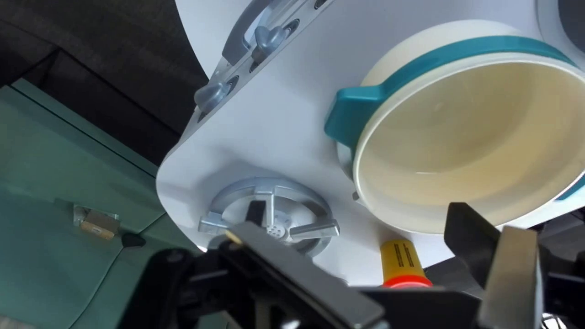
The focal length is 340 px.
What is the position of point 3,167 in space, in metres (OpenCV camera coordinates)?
(-1.195, 0.003, 1.381)

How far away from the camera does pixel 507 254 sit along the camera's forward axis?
10.3 centimetres

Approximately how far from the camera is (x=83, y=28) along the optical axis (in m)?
1.410

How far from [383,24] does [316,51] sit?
4.7 centimetres

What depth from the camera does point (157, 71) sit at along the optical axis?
1.531m

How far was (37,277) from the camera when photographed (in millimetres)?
1417

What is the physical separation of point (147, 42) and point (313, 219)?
55.44 inches

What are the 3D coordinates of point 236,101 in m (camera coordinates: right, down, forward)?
(-0.045, -0.051, 0.261)

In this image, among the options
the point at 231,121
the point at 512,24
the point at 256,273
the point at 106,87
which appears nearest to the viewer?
the point at 256,273

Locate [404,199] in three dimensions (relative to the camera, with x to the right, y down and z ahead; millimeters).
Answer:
(79, 23, 239)

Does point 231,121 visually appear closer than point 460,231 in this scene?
No

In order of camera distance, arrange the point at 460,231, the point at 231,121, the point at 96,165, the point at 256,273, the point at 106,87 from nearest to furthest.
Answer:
the point at 256,273, the point at 460,231, the point at 231,121, the point at 96,165, the point at 106,87

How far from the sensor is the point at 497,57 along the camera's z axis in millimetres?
150

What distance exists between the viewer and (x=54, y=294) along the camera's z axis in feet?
4.711

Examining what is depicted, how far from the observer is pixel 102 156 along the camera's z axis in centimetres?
135.3

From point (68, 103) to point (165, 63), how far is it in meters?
0.585

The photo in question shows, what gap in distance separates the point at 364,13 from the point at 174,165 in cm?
20.5

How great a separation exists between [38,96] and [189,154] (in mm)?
1346

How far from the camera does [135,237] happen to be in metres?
1.652

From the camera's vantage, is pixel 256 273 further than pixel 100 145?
No

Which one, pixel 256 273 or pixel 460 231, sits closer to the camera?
pixel 256 273

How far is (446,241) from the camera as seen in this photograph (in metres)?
0.164

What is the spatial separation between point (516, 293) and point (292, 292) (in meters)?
0.057
